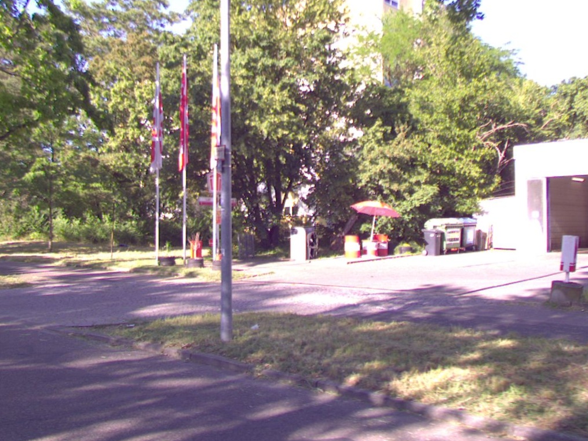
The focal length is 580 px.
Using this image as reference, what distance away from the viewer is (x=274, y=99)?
2201 cm

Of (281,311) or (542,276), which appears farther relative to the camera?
(542,276)

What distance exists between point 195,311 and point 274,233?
53.9 ft

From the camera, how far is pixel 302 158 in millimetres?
24124

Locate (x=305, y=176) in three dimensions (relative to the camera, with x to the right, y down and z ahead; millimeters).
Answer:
(461, -1784, 23974)

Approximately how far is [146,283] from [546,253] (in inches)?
629

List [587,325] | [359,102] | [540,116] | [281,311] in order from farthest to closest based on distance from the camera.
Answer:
[540,116] > [359,102] > [281,311] > [587,325]

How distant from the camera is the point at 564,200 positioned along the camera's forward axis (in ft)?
89.0

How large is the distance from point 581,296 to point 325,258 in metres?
12.9

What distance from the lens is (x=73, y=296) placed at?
14.5 m

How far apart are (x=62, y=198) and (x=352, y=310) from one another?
75.6 ft

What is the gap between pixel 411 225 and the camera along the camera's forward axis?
25723mm

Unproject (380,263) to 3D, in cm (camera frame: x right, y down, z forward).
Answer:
(317, 155, 2137)

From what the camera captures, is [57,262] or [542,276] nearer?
[542,276]

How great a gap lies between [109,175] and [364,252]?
23.1m

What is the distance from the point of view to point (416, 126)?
1244 inches

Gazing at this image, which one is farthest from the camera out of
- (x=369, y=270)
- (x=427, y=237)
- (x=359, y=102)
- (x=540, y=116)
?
(x=540, y=116)

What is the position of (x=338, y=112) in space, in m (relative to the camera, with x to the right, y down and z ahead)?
(1.93, -4.64, 25.46)

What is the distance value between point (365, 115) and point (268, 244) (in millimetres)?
7624

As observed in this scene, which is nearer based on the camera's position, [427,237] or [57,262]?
[427,237]

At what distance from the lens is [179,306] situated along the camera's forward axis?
12.1 m

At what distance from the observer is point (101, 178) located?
129 ft

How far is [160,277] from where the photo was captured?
18.3 m
